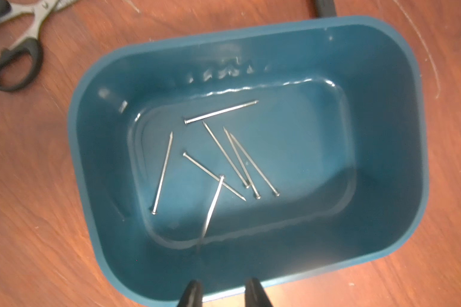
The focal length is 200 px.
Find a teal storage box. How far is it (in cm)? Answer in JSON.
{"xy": [377, 81], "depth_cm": 16.8}
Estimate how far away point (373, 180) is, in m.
0.191
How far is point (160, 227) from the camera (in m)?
0.194
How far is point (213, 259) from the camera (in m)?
0.181
